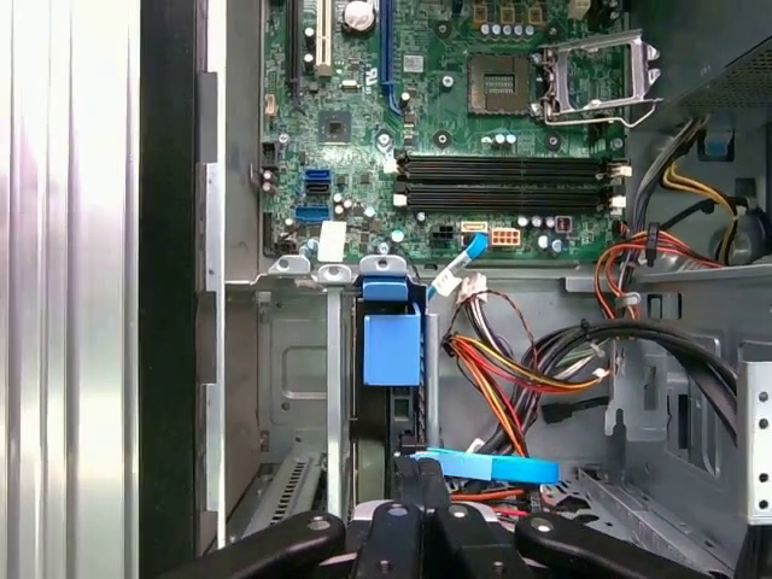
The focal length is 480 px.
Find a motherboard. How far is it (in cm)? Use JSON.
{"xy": [405, 133], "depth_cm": 31.7}
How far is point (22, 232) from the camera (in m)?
0.15
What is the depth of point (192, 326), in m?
0.16
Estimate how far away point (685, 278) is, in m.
0.26
